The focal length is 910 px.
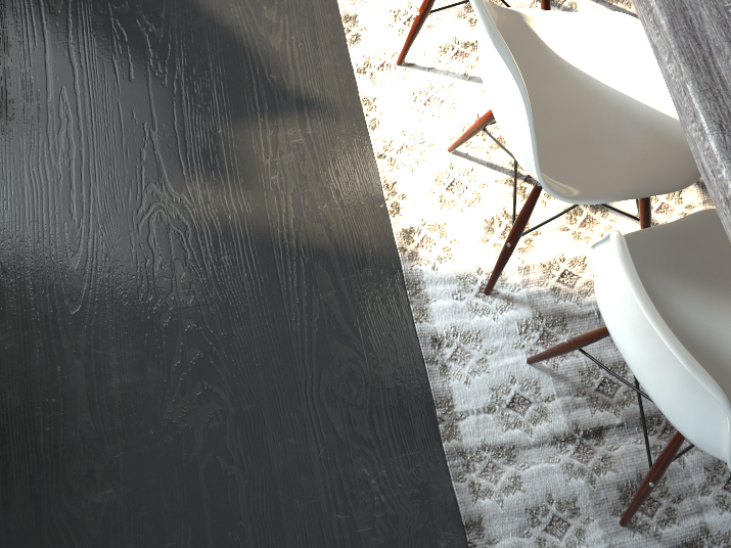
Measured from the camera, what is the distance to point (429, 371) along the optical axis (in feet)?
6.42

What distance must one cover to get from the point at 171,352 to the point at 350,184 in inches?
22.5

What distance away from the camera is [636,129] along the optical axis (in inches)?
69.5

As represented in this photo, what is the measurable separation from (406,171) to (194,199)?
50 centimetres

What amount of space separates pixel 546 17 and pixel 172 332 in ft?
3.39

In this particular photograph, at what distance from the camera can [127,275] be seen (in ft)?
6.72

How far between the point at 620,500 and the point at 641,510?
0.05 meters

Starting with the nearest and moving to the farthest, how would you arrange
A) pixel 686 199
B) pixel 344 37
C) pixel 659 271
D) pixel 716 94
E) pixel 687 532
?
pixel 716 94
pixel 659 271
pixel 687 532
pixel 686 199
pixel 344 37

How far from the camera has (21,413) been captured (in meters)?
1.91

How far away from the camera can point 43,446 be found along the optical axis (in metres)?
1.88

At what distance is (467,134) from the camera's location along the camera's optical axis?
2.09 metres

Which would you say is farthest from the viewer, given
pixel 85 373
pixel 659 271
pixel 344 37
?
pixel 344 37

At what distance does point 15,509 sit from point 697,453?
140 centimetres

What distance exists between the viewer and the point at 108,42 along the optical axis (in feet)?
7.64

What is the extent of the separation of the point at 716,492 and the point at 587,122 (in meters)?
0.82

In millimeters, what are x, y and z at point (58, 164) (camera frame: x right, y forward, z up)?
(-716, 2170, 257)

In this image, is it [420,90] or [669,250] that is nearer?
[669,250]

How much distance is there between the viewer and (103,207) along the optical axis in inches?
83.6

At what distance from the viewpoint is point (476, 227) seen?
2118 mm

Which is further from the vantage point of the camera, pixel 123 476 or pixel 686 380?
pixel 123 476

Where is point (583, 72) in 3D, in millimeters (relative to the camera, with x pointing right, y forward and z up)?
(444, 1827, 412)

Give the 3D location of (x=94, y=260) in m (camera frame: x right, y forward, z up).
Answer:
(-0.60, 2.06, 0.03)

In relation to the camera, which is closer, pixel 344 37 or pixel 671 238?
pixel 671 238
